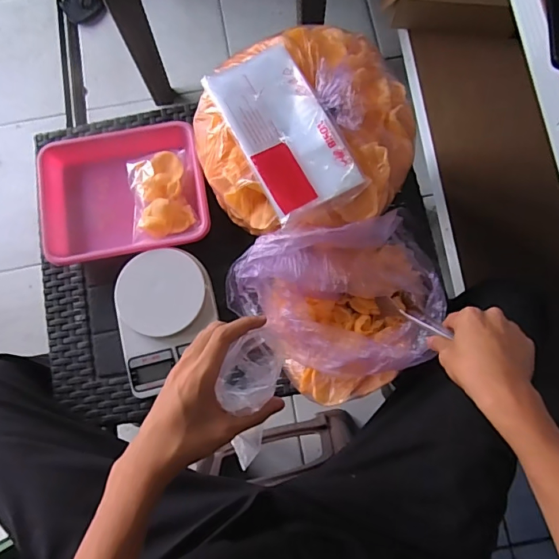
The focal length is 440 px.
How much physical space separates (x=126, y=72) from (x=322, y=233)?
0.97 metres

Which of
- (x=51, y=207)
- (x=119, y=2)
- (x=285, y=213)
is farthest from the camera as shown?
(x=119, y=2)

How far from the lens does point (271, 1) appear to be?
3.954 feet

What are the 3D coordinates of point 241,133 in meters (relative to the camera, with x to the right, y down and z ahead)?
(-0.044, -0.169, 0.509)

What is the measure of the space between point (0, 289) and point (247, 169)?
89.2 cm

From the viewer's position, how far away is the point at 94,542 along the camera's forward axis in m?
0.33

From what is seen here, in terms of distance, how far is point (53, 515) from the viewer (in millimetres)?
455

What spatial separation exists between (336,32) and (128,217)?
37.0cm

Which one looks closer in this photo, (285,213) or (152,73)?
(285,213)

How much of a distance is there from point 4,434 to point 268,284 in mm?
338

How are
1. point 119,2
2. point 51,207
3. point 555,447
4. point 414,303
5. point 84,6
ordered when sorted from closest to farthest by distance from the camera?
point 555,447 < point 414,303 < point 51,207 < point 119,2 < point 84,6

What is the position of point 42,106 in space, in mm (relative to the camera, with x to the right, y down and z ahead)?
(-617, -452, 1147)

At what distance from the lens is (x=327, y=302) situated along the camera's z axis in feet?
1.81

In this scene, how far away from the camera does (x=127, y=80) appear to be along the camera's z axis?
118.1cm

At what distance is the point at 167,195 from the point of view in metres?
0.60

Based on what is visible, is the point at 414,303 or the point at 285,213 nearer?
the point at 285,213

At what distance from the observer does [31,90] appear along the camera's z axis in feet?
3.82

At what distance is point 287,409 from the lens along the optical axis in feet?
3.24

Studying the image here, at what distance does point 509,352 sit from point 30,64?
1.35m

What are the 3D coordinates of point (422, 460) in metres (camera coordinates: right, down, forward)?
(0.145, 0.184, 0.446)

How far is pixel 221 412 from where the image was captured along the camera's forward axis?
362mm

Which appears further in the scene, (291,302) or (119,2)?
(119,2)

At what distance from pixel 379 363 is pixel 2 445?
1.394 feet
